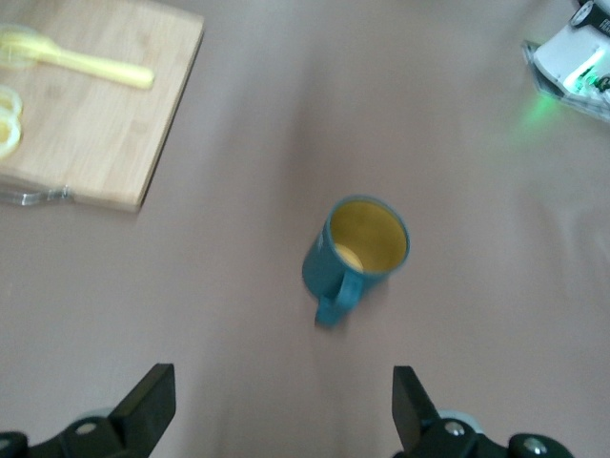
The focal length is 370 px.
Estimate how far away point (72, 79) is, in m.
0.415
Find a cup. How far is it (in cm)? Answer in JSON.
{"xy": [360, 247], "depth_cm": 40.6}
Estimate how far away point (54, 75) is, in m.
0.411
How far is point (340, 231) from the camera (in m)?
0.393
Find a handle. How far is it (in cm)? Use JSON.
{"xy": [138, 76], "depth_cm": 44.1}
